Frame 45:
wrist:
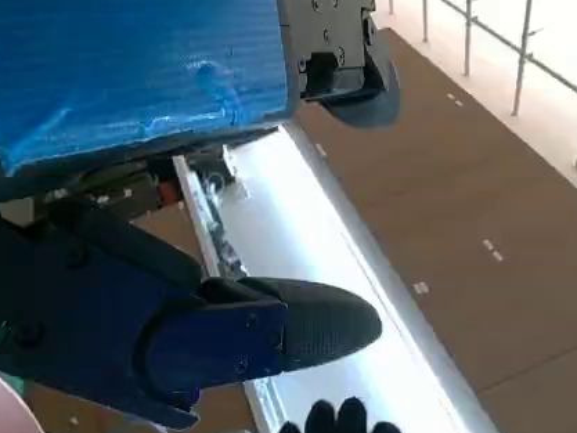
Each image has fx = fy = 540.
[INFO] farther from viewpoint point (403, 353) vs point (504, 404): point (403, 353)
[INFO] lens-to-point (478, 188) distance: 2.40 m
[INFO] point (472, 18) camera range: 3.41 m
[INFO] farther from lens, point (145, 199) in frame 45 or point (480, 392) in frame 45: point (145, 199) in frame 45
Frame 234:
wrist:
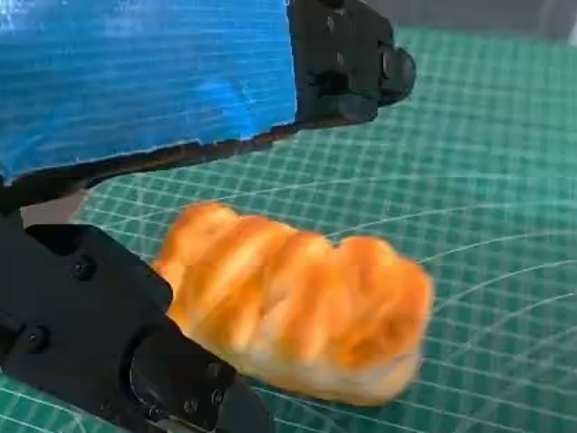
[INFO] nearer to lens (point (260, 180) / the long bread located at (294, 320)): the long bread located at (294, 320)
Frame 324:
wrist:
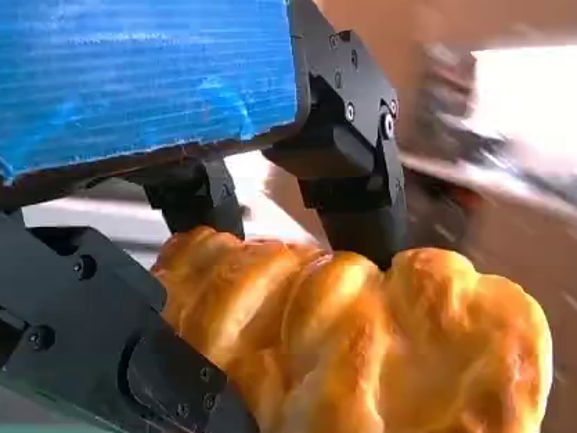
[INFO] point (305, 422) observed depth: 0.12 m
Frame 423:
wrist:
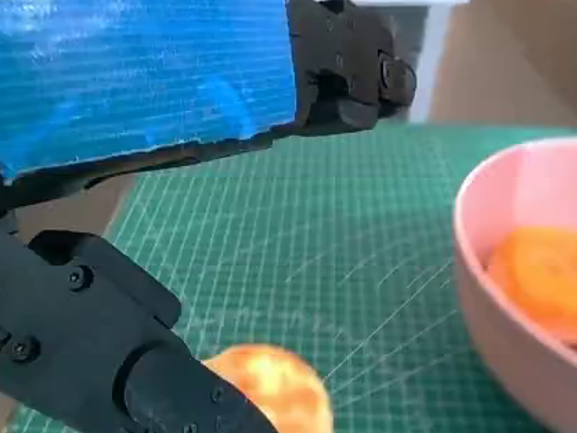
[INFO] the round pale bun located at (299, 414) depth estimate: 0.24 m
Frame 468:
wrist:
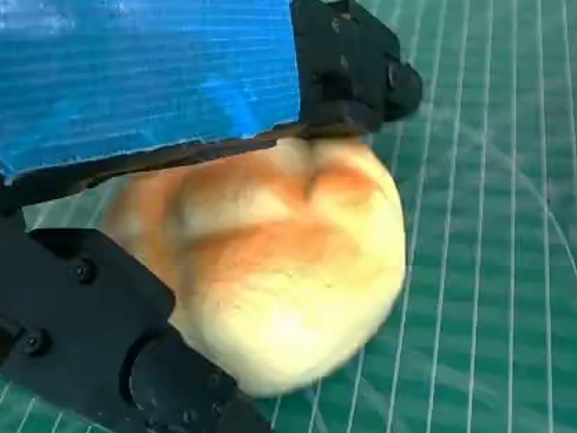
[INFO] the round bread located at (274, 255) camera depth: 0.12 m
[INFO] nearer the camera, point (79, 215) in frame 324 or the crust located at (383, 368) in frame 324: the crust located at (383, 368) in frame 324
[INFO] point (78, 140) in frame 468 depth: 0.06 m
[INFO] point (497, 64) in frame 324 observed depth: 2.65 m
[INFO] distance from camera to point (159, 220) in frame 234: 0.27 m
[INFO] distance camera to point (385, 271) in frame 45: 2.27 m
